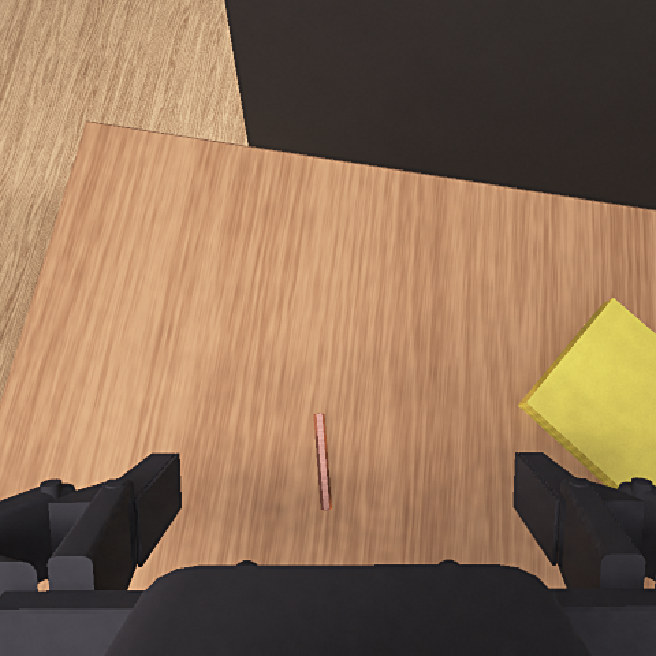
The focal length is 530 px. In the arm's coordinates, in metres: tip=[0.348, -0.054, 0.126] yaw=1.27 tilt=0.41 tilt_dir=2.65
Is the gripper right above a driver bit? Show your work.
Driver bit: pixel (323, 461)
Where the gripper would land: (333, 478)
Gap right in the picture ≈ -0.004 m
Gap up in the picture ≈ 0.007 m
Picture right, in the arm's axes = (cos(yaw), sin(yaw)) = (cos(1.27), sin(1.27)) = (0.296, 0.955)
Picture up, in the arm's axes = (-sin(yaw), cos(yaw)) = (-0.955, 0.296)
Move = gap right × picture right + gap up × picture up = -0.004 × (0.296, 0.955) + 0.007 × (-0.955, 0.296) = (-0.008, -0.002) m
New position = tip + move = (0.348, -0.054) + (-0.008, -0.002) = (0.340, -0.056) m
Distance to move = √((-0.008)² + (-0.002)²) = 0.008 m
Lined up (within 0.02 m)? 0.008 < 0.02, so yes
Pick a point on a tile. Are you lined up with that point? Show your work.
Tile: pixel (625, 401)
Where the gripper would land: (333, 478)
Gap right in the picture ≈ 0.129 m
Gap up in the picture ≈ 0.034 m
Picture right, in the arm's axes = (cos(yaw), sin(yaw)) = (cos(1.27), sin(1.27)) = (0.296, 0.955)
Picture up, in the arm's axes = (-sin(yaw), cos(yaw)) = (-0.955, 0.296)
Move = gap right × picture right + gap up × picture up = 0.129 × (0.296, 0.955) + 0.034 × (-0.955, 0.296) = (0.006, 0.133) m
New position = tip + move = (0.348, -0.054) + (0.006, 0.133) = (0.354, 0.079) m
Distance to move = √(0.006² + 0.133²) = 0.133 m
Lined up (within 0.02 m)? 0.133 ≥ 0.02, so no
